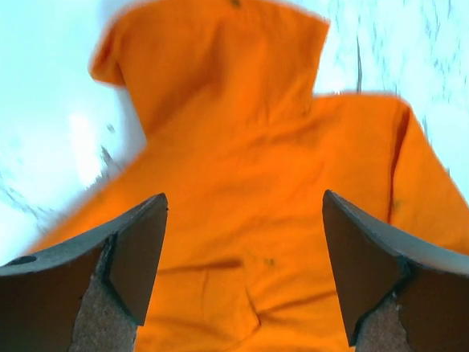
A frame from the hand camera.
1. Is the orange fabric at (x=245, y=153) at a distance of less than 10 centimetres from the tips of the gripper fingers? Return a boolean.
true
